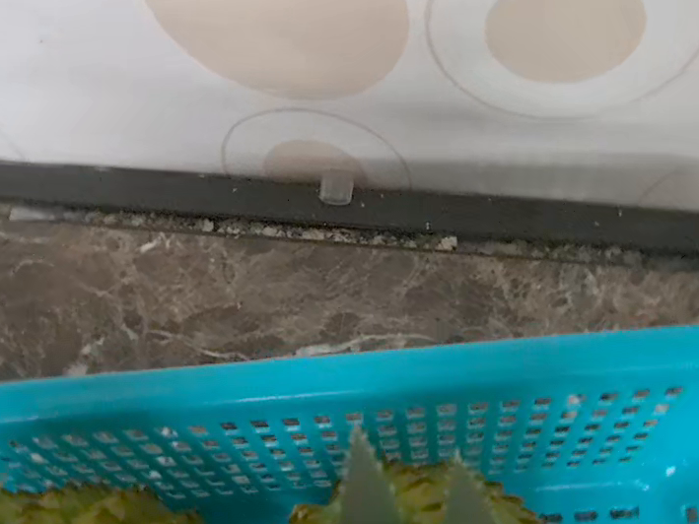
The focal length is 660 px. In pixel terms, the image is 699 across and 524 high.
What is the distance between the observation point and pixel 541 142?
31.2 centimetres

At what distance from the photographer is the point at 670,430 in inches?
9.23

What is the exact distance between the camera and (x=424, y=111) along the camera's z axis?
1.005 feet

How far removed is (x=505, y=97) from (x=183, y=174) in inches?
7.28

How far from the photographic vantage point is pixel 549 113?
0.964 ft

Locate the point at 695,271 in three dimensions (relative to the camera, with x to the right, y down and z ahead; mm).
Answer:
(171, 5, 318)

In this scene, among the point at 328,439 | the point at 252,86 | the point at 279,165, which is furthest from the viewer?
the point at 279,165

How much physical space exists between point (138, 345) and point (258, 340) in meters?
0.060

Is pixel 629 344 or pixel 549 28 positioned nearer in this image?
pixel 629 344

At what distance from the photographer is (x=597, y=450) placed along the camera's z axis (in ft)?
0.819

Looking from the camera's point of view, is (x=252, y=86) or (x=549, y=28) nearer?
(x=549, y=28)

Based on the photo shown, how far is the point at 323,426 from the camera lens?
0.225 m

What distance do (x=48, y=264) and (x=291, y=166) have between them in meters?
0.134

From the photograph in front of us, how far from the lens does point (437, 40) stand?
26.6 centimetres

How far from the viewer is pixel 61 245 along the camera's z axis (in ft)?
1.158

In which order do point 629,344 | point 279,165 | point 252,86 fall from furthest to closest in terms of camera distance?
1. point 279,165
2. point 252,86
3. point 629,344

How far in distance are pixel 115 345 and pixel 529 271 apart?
0.208 m

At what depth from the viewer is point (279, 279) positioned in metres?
0.334

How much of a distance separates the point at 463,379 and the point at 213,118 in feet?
0.644

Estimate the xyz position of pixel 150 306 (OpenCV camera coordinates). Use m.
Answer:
(-0.099, 0.022, 0.336)

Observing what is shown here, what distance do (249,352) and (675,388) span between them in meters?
0.191

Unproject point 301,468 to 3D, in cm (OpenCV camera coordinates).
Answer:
(-1.8, 7.5, 25.2)
